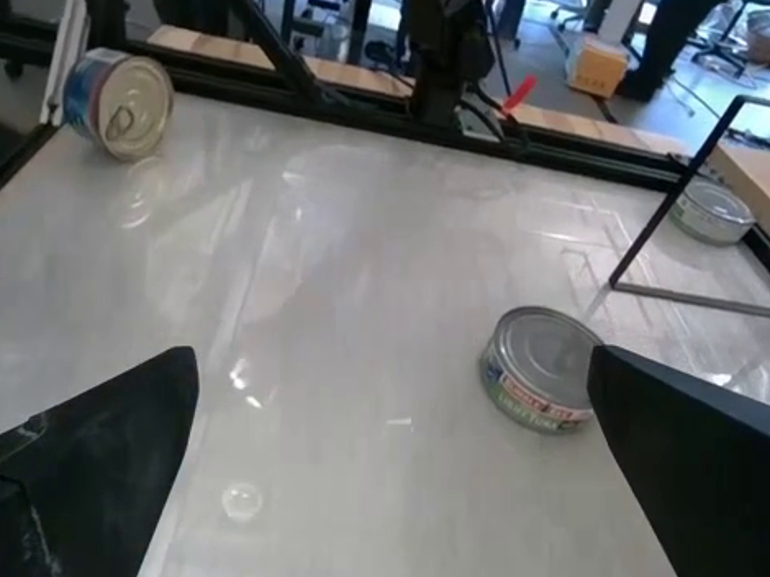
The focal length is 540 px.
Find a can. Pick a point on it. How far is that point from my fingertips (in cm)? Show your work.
Where the fingertips would meet: at (411, 378), depth ≈ 10.9 cm
Can: at (117, 87), depth ≈ 44.2 cm
Ahead = object depth - fingertip depth = 44.2 - 10.9 = 33.3 cm
Right of the fingertips ≈ -21.2 cm
Down from the fingertips ≈ -18.5 cm
Distance = √(ahead² + right² + down²) = √(33.3² + (-21.2)² + (-18.5)²) = 43.6 cm
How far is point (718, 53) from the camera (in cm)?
390.3
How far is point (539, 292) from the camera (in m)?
0.46
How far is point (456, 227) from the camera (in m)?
0.50
